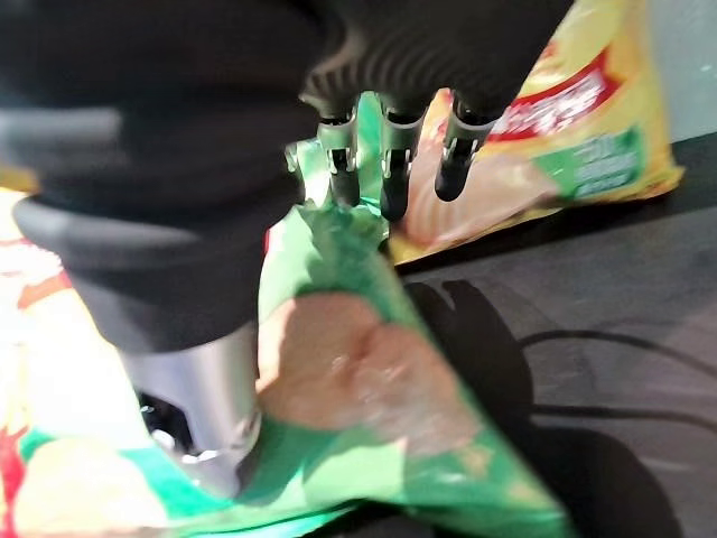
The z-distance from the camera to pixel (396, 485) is 8.7 centimetres.
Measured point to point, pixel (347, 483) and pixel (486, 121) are 11.3 centimetres apart.
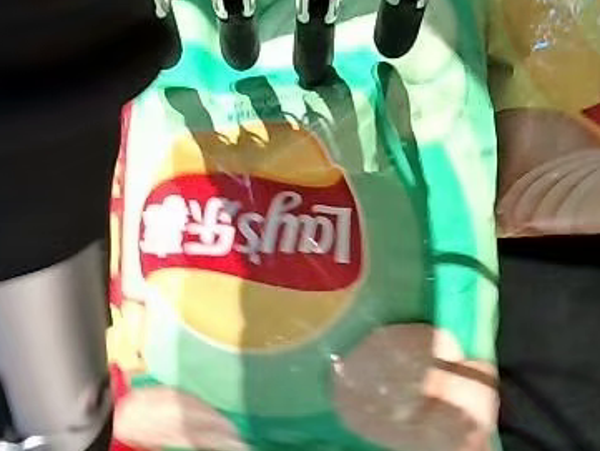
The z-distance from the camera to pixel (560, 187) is 19.7 centimetres.
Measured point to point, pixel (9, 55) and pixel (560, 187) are 19.2 centimetres apart.
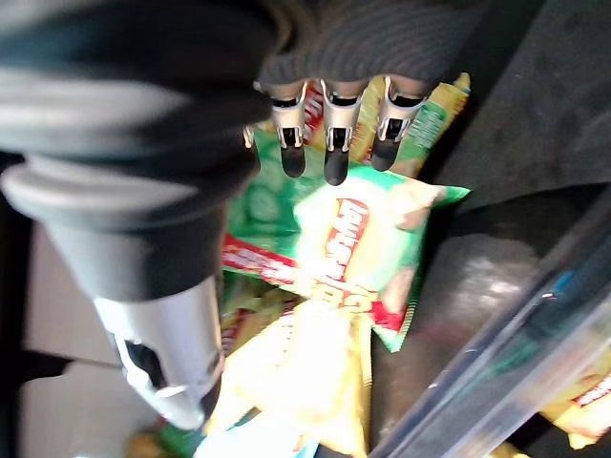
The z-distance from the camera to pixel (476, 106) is 26.2 centimetres.
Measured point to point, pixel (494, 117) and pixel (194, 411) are 28.6 centimetres apart.
